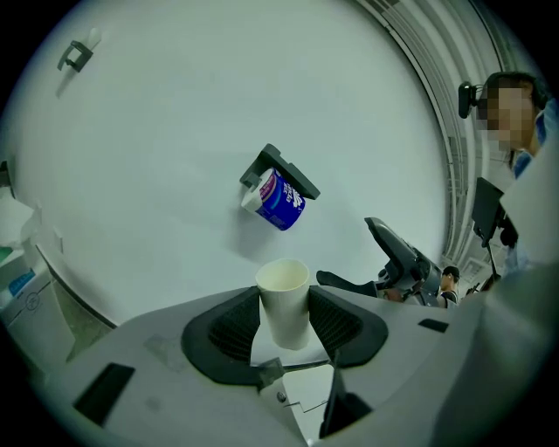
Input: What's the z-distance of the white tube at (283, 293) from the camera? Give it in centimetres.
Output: 8.0
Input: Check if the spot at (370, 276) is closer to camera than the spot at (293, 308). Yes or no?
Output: No
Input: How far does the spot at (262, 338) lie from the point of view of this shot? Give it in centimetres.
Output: 49.6
